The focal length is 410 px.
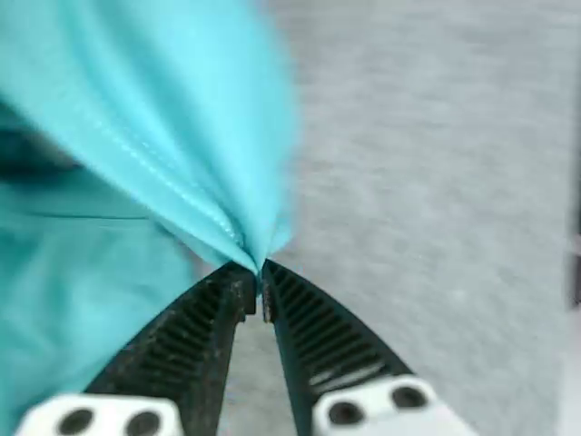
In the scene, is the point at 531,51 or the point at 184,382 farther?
the point at 531,51

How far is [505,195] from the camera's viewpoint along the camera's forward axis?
0.247 meters

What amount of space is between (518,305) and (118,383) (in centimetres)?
27.0

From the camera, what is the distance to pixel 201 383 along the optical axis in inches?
3.32

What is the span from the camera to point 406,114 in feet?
0.681

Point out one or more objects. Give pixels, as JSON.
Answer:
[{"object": "shirt", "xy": [154, 109]}]

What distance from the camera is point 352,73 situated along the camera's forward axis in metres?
0.190

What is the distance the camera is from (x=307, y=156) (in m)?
0.190

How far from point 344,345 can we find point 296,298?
0.89 inches

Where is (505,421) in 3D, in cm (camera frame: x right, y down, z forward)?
(16.1, 15.4, 30.3)

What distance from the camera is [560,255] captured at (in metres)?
0.279

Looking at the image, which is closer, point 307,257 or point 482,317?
point 307,257

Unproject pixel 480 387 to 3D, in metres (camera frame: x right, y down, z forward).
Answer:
(0.132, 0.119, 0.280)

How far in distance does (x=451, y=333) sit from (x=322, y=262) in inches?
4.35

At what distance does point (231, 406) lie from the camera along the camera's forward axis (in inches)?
7.88

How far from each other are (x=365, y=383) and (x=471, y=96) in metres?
0.189

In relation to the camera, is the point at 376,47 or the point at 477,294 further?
the point at 477,294

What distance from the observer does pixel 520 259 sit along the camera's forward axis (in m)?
0.264
